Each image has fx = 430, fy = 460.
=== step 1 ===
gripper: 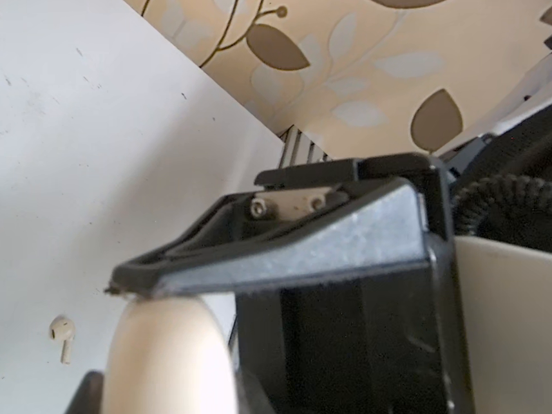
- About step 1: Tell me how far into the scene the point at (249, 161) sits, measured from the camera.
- 62.7 centimeters
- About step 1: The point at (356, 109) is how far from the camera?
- 74.5 centimeters
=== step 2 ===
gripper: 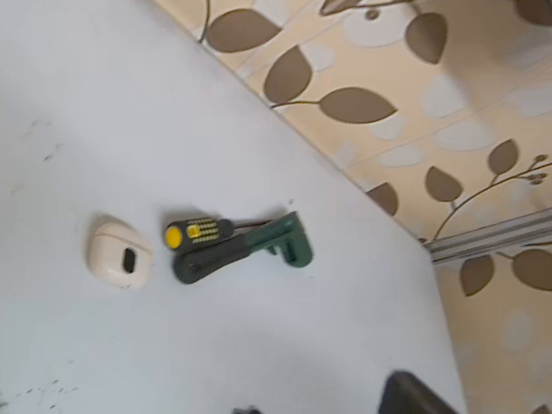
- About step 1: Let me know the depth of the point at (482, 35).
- 65.5 centimeters
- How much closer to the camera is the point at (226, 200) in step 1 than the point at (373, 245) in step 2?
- 63.2 centimeters
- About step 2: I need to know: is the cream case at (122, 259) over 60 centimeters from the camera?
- no
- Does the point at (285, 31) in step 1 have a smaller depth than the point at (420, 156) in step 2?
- yes
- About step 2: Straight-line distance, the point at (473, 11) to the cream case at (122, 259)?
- 51.7 centimeters
